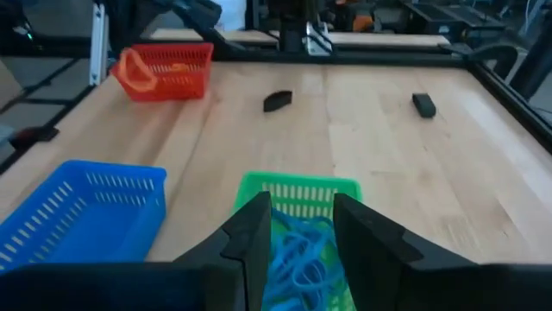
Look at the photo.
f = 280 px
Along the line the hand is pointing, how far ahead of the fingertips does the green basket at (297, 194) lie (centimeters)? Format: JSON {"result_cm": 15.2}
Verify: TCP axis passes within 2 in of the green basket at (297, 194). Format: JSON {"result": false}
